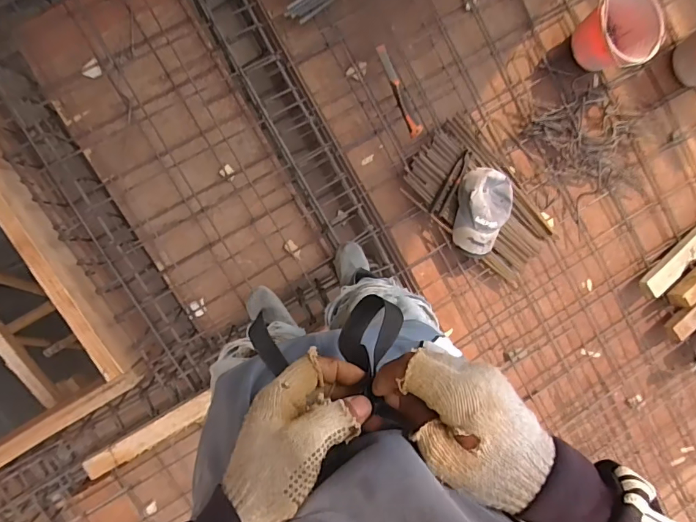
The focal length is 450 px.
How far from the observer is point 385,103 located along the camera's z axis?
4.948 feet

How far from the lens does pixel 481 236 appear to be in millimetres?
1464

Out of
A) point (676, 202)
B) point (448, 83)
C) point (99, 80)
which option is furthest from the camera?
point (676, 202)

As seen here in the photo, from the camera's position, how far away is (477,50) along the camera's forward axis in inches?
62.34

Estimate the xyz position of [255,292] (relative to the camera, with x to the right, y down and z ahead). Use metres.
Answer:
(-0.280, 0.096, 1.372)

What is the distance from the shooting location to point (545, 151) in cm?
160.1

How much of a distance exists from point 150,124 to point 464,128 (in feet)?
3.316

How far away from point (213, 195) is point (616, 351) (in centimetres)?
157.0

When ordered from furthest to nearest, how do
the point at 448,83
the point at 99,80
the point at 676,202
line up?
the point at 676,202
the point at 448,83
the point at 99,80

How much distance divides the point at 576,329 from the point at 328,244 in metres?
0.967

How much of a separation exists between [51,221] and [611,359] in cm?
196.8

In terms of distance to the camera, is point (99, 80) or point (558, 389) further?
point (558, 389)

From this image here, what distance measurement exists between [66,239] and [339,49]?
1.044m

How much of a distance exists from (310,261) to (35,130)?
3.002 feet

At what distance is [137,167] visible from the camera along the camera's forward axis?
4.538 ft

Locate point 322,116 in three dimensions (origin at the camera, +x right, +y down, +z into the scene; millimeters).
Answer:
(-82, -467, 1454)

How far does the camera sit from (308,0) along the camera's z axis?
4.665 feet

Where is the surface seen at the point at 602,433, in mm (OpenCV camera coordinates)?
(982, 665, 1741)

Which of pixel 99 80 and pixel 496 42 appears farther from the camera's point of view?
pixel 496 42

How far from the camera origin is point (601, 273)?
1.662 m

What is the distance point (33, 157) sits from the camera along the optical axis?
138.9 cm

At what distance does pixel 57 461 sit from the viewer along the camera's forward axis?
145.7 cm

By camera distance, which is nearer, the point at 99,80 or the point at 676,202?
the point at 99,80
